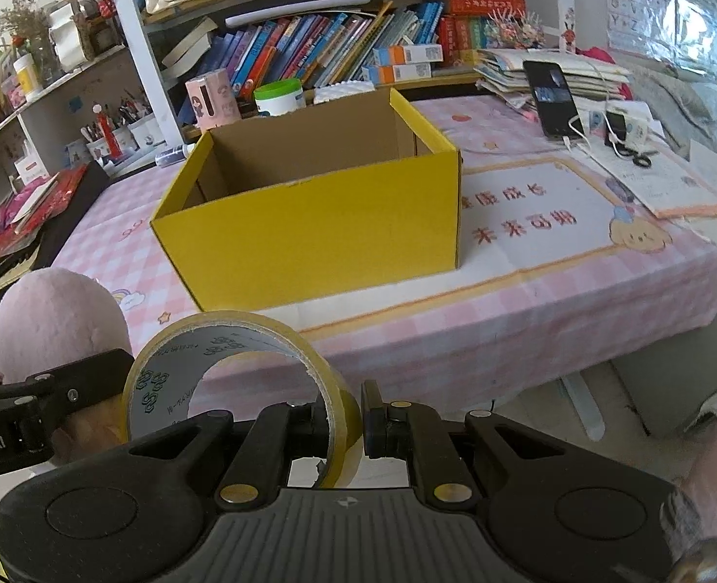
### How far is the spot at (155, 88) from where the picture was taken in cm? Return JSON.
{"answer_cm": 58.0}

### Along the optical axis, what's the offset from the spot at (470, 242) to the spot at (363, 132) in cm? Return JSON.
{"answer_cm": 7.6}

### distance from camera to the spot at (490, 436) in cm? Return JSON.
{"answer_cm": 7.3}

